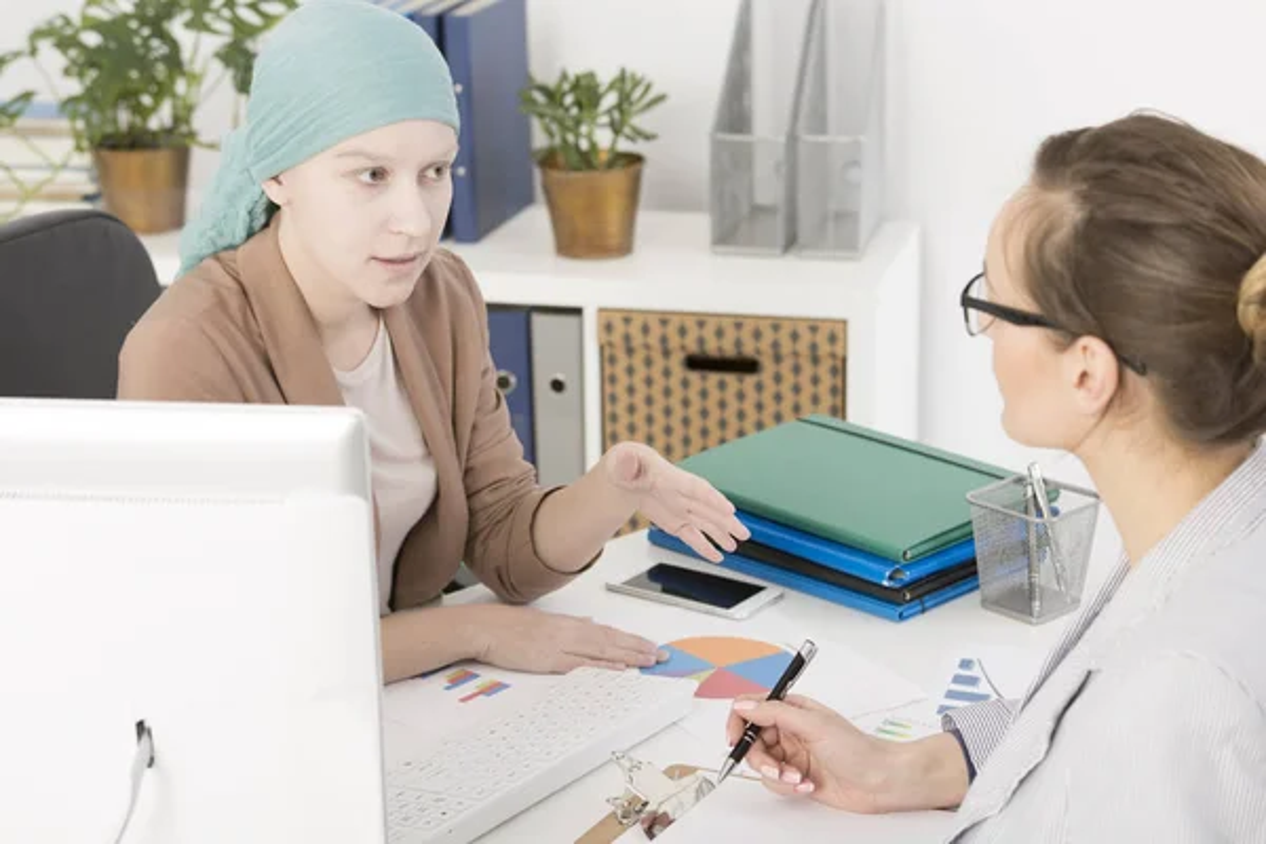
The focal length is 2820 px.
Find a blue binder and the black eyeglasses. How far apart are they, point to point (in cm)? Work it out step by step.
Blue binder: at (823, 587), depth ~ 263.4 cm
Black eyeglasses: at (1005, 313), depth ~ 214.3 cm
Offset in the image plane ~ 25.9 cm
Depth offset = 263.4 - 214.3 = 49.1 cm
Distance = sqrt(offset in the image plane**2 + depth offset**2) = sqrt(25.9**2 + 49.1**2) = 55.5 cm
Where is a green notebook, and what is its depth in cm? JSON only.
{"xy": [851, 484], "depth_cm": 272.2}
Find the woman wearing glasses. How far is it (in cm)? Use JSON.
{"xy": [1172, 484], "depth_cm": 209.1}
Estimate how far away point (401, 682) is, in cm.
248.9
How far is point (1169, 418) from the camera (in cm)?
207.5
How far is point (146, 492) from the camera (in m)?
1.795
